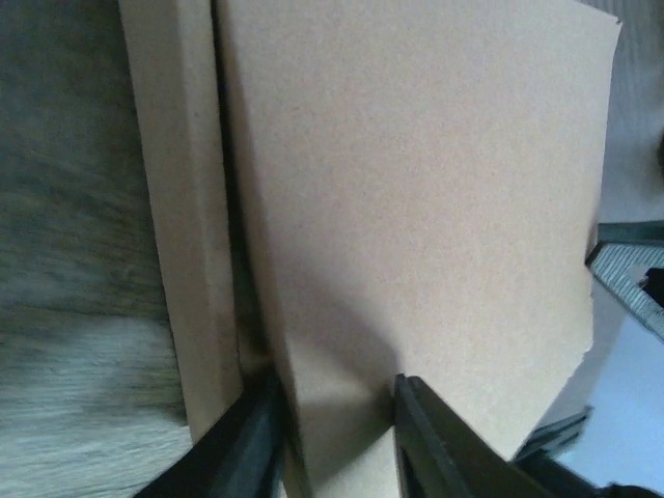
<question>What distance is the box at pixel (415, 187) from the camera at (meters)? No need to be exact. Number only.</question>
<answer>0.10</answer>
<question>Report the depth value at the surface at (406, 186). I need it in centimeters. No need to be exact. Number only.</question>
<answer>10</answer>
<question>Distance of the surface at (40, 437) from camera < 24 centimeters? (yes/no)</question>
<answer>Yes.</answer>
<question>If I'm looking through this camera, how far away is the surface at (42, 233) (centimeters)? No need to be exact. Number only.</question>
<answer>9</answer>
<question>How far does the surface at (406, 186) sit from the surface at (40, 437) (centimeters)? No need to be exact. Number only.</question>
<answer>11</answer>
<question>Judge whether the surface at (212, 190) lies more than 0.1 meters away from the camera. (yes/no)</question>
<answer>No.</answer>
